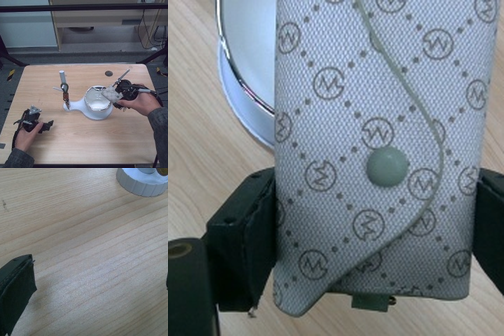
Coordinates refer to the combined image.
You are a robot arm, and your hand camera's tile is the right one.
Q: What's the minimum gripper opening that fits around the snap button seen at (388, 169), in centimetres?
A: About 1.1 cm.
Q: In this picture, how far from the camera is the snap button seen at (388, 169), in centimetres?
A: About 7.7 cm.
